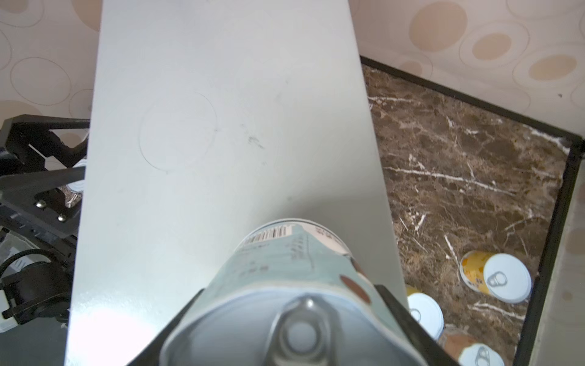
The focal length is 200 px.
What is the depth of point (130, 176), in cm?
14.7
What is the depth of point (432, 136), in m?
0.49
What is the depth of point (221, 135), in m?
0.15
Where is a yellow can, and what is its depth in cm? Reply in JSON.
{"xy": [494, 273], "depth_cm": 36.7}
